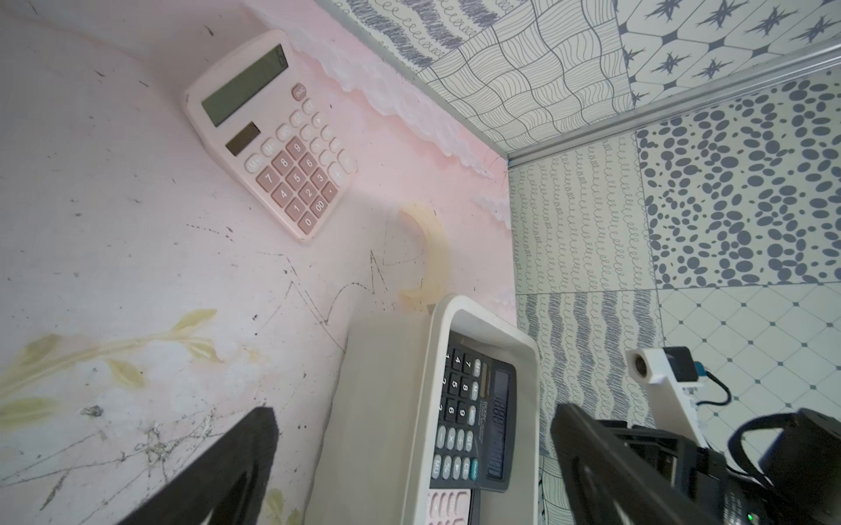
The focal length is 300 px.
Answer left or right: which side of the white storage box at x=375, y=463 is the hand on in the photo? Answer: Right
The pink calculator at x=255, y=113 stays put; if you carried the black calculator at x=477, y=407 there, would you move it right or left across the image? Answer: Left
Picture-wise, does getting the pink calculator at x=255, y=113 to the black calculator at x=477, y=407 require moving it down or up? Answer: Down
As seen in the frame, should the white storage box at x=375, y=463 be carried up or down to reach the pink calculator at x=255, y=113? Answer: Up
